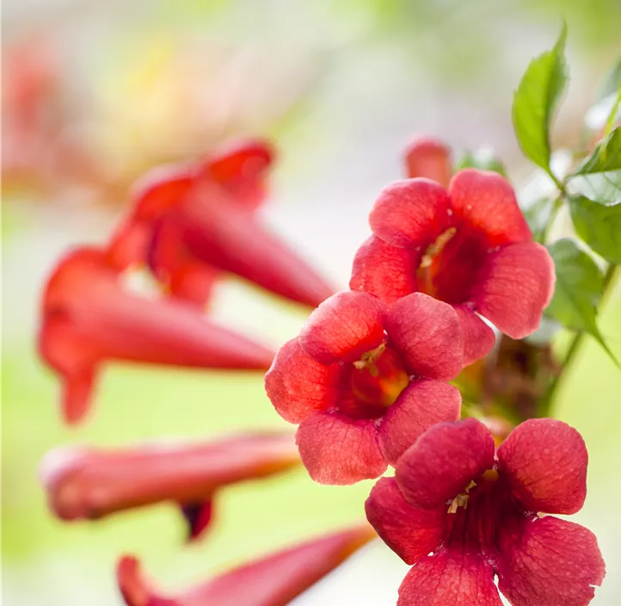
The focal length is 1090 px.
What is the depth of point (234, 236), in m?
0.327
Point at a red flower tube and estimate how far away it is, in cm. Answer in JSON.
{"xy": [159, 474], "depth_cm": 29.2}
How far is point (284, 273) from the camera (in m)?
0.311
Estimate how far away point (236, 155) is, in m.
0.351
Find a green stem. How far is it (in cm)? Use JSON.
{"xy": [572, 349], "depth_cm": 26.2}
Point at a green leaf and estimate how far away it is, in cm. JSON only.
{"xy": [540, 102], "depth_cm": 23.5}
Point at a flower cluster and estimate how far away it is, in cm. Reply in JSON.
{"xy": [336, 384], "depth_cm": 21.4}
